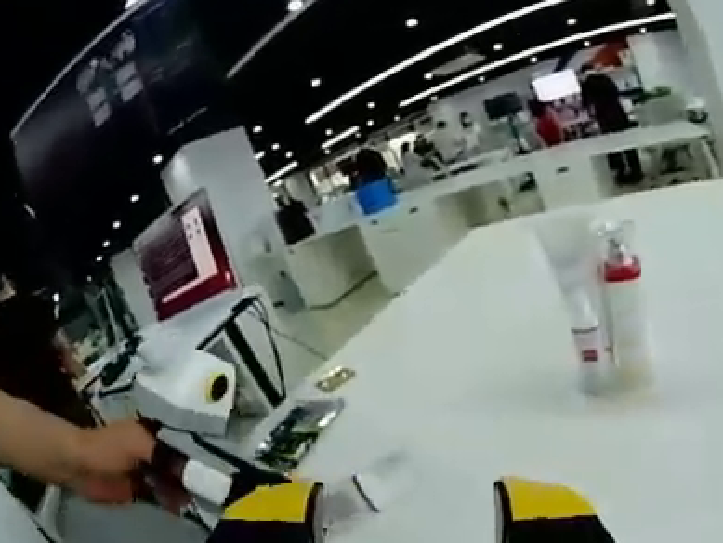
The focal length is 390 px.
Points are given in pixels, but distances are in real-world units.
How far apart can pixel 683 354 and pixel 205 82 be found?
2.787 ft

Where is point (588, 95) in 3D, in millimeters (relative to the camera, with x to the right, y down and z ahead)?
(2402, -2021, 3502)

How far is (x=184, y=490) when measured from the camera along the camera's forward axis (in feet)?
0.832

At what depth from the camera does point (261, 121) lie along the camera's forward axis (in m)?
5.141

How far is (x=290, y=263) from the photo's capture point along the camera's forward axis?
4023 mm

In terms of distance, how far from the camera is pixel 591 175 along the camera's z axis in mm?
2062

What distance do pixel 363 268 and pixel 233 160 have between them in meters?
2.218

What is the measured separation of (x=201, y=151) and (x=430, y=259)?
3.317 metres

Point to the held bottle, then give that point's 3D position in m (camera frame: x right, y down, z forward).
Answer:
(380, 480), at (0.016, 0.227, 0.386)

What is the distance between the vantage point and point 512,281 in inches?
30.12

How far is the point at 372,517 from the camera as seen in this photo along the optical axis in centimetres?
33.5

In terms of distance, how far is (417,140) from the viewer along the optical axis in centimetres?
521.4

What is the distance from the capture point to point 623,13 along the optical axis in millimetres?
3671

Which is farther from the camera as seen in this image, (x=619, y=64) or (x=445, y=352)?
(x=619, y=64)

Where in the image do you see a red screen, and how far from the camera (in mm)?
[188, 253], 793 mm

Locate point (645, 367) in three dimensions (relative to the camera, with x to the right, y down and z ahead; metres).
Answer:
(0.290, 0.093, 0.317)

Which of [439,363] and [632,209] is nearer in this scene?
[439,363]

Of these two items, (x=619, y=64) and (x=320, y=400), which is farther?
(x=619, y=64)

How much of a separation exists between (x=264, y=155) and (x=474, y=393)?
524.9 cm
